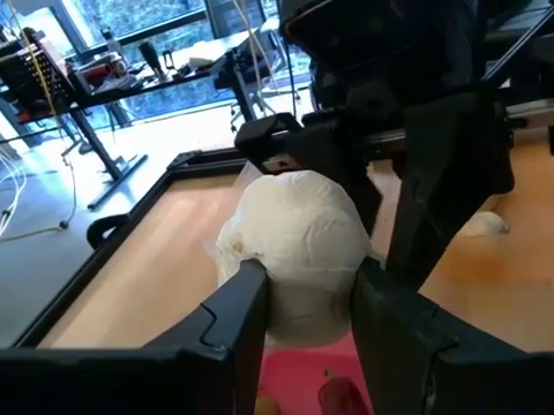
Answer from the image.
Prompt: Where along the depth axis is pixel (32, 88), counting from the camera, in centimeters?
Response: 220.9 cm

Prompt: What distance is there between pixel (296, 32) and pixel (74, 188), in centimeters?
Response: 375.4 cm

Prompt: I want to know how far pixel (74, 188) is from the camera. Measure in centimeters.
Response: 340.9 cm

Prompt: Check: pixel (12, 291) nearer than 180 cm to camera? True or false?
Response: False

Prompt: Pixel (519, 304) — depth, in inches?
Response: 13.2 in

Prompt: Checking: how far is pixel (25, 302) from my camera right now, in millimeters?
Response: 2205 mm

